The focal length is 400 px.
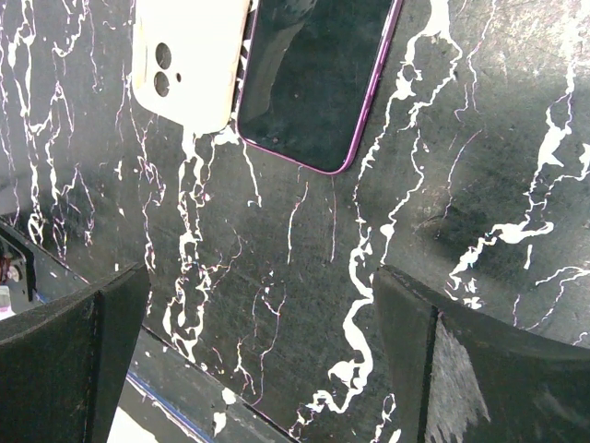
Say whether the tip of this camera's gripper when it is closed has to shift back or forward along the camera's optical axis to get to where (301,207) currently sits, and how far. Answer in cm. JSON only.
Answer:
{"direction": "forward", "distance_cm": 8.2}

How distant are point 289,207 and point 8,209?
1.192ft

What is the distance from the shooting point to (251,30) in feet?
0.71

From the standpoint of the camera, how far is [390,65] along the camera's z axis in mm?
186

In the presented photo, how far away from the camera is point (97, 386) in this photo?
4.12 inches

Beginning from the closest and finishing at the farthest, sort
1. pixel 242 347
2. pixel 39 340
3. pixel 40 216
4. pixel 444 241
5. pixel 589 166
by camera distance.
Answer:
pixel 39 340, pixel 589 166, pixel 444 241, pixel 242 347, pixel 40 216

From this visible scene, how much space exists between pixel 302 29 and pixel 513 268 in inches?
5.92

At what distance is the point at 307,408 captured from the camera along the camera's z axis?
0.886 ft

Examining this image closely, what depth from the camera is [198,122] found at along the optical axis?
0.24m

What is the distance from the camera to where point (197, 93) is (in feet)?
0.79

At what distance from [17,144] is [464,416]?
44.3 cm

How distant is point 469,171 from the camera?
0.18 meters

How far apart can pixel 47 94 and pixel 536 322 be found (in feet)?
1.26

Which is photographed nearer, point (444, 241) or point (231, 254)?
point (444, 241)

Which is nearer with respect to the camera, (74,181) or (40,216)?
(74,181)

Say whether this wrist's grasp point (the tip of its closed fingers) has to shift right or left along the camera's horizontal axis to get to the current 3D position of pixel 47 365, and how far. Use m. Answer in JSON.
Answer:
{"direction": "left", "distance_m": 0.039}

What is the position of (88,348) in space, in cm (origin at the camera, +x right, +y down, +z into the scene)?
(-5.3, 3.3, 10.0)

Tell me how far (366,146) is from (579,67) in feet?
0.29

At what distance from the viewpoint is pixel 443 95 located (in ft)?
0.58

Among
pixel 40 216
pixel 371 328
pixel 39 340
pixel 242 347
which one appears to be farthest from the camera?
pixel 40 216

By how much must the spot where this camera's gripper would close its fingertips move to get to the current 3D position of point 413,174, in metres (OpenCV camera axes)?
(0.070, -0.041, 0.045)

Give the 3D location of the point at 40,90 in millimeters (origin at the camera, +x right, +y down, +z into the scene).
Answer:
(-220, -112, 334)

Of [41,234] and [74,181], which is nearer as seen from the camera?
[74,181]

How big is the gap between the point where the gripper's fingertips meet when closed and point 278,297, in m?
0.11

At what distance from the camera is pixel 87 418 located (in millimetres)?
99

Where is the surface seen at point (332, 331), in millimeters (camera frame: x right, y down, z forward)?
(22, 67, 242)

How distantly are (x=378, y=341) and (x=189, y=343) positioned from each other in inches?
6.43
